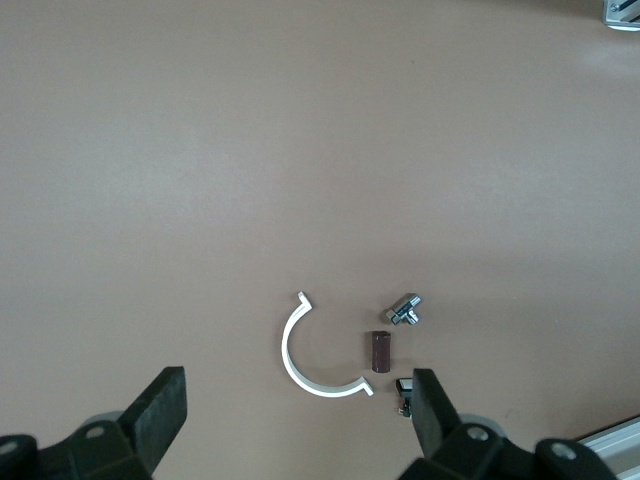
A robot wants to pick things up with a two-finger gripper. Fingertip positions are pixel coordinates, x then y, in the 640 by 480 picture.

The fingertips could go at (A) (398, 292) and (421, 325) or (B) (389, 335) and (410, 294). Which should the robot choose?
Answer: A

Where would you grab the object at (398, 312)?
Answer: [[395, 298], [417, 325]]

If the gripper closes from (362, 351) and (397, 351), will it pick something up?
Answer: Yes

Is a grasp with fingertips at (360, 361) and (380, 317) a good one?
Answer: No

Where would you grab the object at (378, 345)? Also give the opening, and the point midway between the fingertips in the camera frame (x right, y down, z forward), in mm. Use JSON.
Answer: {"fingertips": [[365, 350], [394, 349]], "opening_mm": 48, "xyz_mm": [92, 172, 630]}

